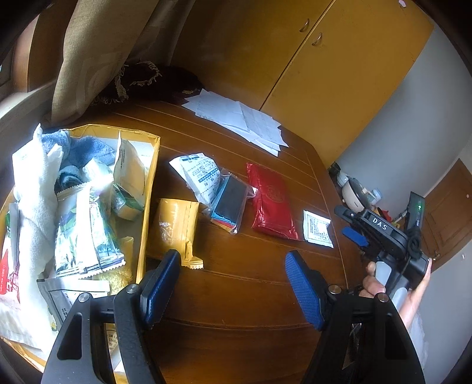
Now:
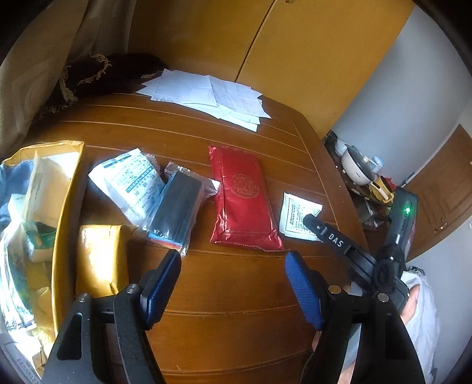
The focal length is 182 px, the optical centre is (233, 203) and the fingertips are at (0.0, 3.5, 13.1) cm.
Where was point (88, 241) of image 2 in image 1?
[172, 209]
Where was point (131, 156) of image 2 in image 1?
[200, 157]
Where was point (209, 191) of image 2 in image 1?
[250, 194]
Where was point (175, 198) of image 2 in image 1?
[231, 193]
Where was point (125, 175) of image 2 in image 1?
[199, 169]
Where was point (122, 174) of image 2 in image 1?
[197, 168]
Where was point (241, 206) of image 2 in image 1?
[273, 207]
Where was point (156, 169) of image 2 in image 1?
[219, 170]
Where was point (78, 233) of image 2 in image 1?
[159, 203]
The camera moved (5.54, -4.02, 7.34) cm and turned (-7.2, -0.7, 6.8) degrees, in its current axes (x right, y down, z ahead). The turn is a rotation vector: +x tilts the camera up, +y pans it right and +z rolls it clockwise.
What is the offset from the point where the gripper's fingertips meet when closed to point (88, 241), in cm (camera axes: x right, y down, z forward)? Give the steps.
In image 1: (172, 209)
Lens distortion: too large to triangulate
Depth ≈ 11.3 cm
Right of the camera ≈ -12.0 cm
Down from the camera ≈ 3.2 cm
Offset = (right, down, depth) − fingertips = (-12.0, 3.2, 11.3) − (0.0, 3.5, 13.1) = (-12.0, -0.3, -1.8) cm
Between the fingers? no
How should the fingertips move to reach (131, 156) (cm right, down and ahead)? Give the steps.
In image 1: (200, 157)
Lens distortion: too large to triangulate
Depth ≈ 16.2 cm
Right of the camera ≈ -10.5 cm
Down from the camera ≈ -4.9 cm
Offset = (right, down, depth) − fingertips = (-10.5, -4.9, 16.2) − (0.0, 3.5, 13.1) = (-10.5, -8.4, 3.1) cm
Between the fingers? no
